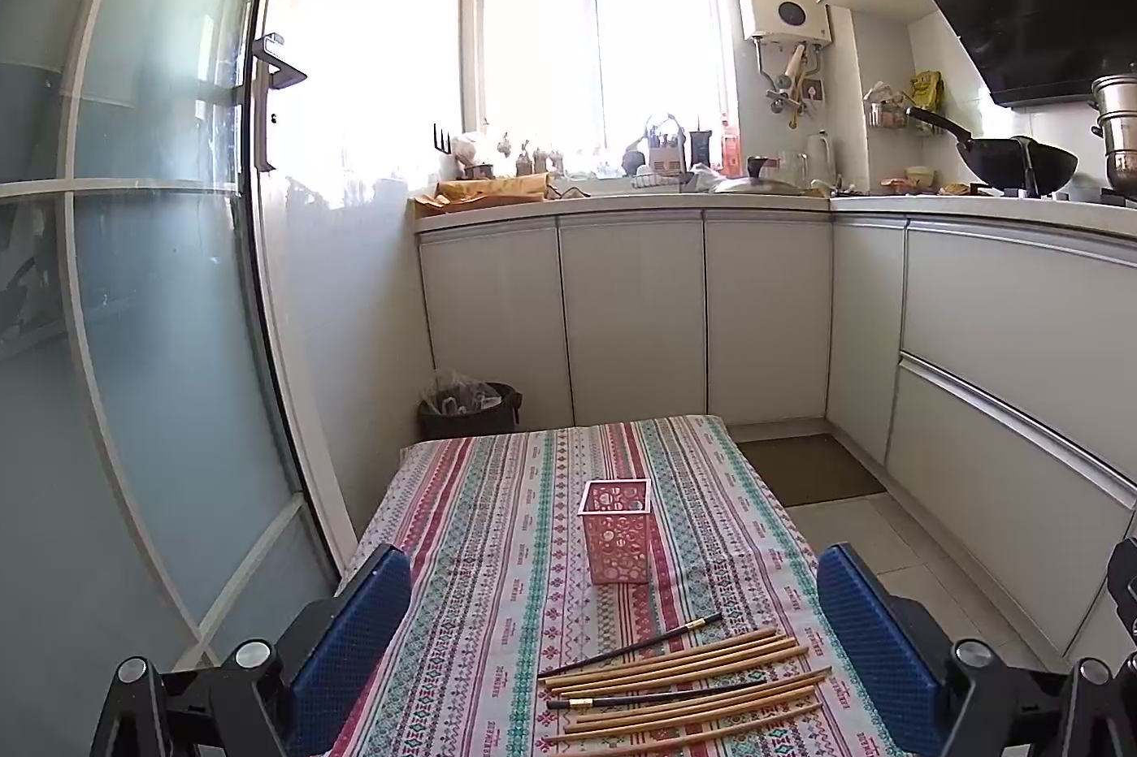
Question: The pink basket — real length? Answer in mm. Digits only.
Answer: 122

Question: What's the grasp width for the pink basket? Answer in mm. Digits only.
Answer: 72

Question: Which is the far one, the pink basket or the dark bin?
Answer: dark bin

